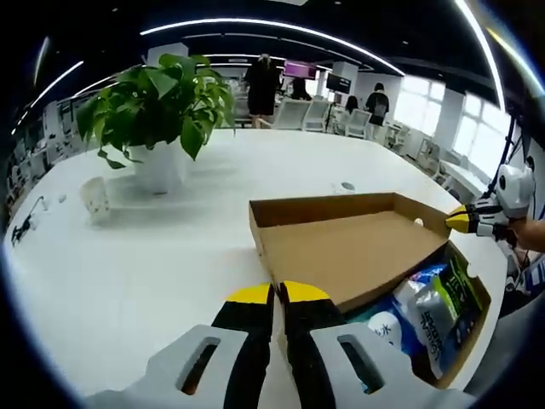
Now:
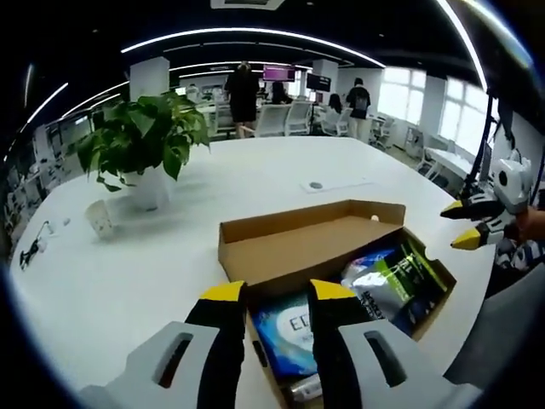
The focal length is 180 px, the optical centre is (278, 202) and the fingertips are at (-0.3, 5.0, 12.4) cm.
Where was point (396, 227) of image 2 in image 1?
[443, 240]
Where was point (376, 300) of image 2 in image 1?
[435, 321]
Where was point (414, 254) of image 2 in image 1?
[459, 270]
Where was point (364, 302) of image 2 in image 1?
[425, 323]
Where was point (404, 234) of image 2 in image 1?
[449, 248]
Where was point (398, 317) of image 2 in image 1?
[449, 337]
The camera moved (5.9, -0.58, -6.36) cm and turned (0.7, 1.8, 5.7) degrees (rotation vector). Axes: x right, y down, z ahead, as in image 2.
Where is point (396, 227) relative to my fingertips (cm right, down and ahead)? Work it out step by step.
Same point in image 1: (443, 240)
Lens distortion: too large to triangulate
Estimated depth ~ 26.5 cm
Right of the camera ~ 20.6 cm
Down from the camera ~ 4.4 cm
From the fingertips = (right, down, depth) - fingertips = (20.6, 4.4, 26.5) - (-0.3, 5.0, 12.4) = (20.9, -0.6, 14.1) cm
Between the fingers? no
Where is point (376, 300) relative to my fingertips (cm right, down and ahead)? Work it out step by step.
Same point in image 1: (435, 321)
Lens distortion: too large to triangulate
Estimated depth ~ 17.2 cm
Right of the camera ~ 11.9 cm
Down from the camera ~ 11.9 cm
From the fingertips = (right, down, depth) - fingertips = (11.9, 11.9, 17.2) - (-0.3, 5.0, 12.4) = (12.2, 6.9, 4.8) cm
Between the fingers? no
